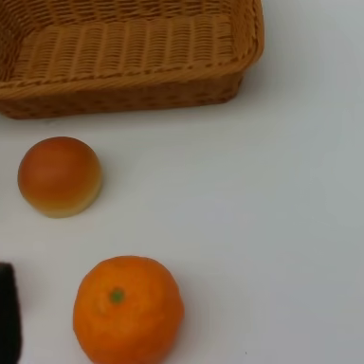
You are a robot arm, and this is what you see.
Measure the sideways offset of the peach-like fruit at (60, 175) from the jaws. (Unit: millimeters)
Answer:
left by 124mm
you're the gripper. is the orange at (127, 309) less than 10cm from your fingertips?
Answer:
no
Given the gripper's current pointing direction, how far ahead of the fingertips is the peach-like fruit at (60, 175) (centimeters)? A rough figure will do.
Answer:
approx. 31cm
